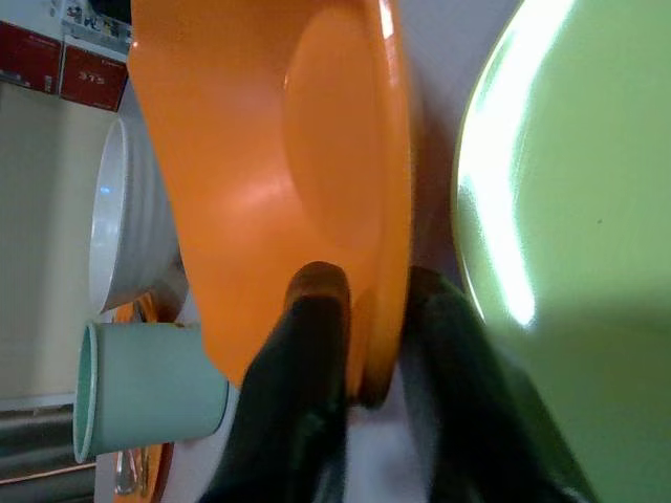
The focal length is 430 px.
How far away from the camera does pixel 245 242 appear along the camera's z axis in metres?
0.203

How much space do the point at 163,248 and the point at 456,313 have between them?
10.77 inches

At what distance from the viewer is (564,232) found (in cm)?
10.8

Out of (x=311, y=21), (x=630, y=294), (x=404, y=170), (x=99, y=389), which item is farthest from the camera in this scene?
(x=99, y=389)

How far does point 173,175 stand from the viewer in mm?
211

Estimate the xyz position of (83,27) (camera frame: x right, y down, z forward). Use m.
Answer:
(-0.405, -0.346, 0.682)

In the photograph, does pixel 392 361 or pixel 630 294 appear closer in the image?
pixel 392 361

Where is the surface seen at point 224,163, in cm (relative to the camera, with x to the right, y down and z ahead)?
(-5.4, -3.9, 20.5)

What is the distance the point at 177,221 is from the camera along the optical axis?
21.5 cm

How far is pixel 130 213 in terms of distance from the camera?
0.914ft

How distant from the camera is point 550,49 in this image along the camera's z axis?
106 mm

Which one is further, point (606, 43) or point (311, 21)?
point (311, 21)

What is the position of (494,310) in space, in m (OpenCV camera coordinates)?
(0.041, 0.017, 0.112)

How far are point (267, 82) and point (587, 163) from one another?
129 mm

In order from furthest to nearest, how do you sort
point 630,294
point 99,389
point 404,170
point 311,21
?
point 99,389 > point 311,21 > point 630,294 > point 404,170

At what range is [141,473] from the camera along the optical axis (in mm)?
371

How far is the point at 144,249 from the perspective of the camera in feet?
0.951

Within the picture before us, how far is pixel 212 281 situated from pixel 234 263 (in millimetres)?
16

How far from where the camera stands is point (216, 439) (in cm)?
28.9

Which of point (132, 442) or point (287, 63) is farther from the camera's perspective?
point (132, 442)

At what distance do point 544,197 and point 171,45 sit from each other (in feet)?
0.546

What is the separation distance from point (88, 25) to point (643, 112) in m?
0.817

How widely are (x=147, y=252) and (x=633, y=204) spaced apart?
0.278m
